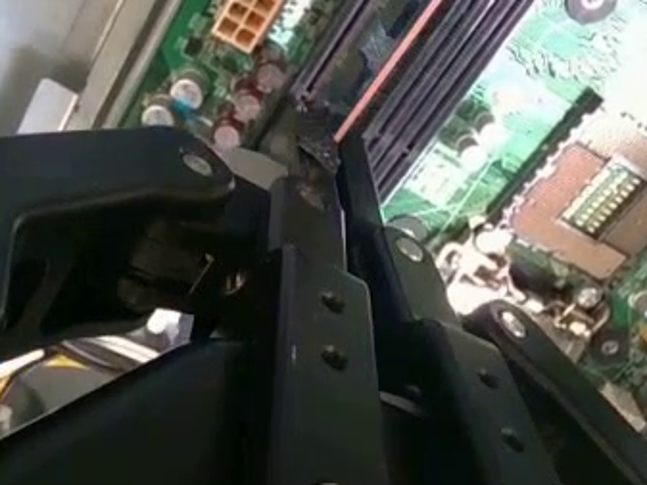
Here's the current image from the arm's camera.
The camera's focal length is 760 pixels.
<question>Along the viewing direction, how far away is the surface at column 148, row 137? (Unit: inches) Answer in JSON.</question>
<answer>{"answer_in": 4.4}</answer>
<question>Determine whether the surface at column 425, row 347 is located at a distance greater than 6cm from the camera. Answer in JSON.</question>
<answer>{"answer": true}</answer>
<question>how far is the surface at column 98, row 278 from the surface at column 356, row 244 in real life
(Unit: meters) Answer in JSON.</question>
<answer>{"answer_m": 0.047}</answer>
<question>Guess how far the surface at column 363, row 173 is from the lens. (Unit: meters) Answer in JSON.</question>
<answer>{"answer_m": 0.147}</answer>
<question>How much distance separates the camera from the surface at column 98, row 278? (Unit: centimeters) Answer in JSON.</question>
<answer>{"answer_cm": 10.4}</answer>
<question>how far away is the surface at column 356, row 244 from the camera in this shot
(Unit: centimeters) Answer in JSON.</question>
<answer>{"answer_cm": 13.2}</answer>
